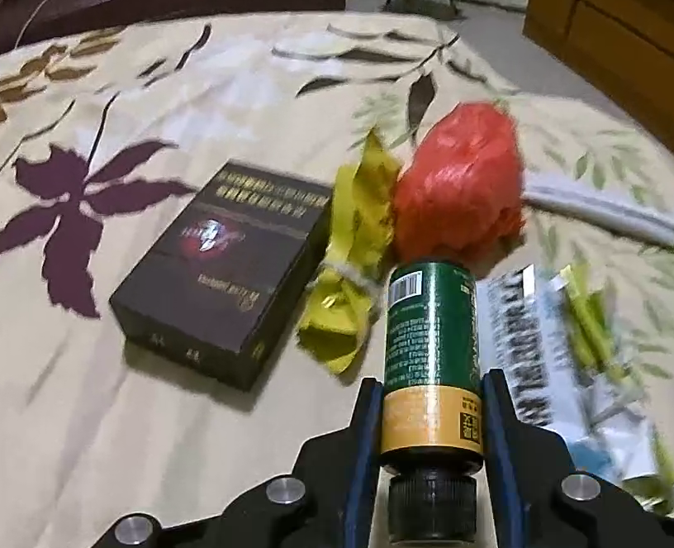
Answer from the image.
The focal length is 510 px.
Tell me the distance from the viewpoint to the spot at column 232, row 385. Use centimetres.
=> The spot at column 232, row 385 sits about 16.7 cm away.
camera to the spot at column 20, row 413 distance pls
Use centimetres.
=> Looks like 15.7 cm.
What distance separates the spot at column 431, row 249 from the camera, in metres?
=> Approximately 0.193 m.
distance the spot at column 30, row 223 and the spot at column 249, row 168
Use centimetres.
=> I'd say 12.2 cm.
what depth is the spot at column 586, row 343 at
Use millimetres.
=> The camera is 154 mm from the spot at column 586, row 343.
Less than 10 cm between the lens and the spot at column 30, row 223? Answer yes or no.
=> no
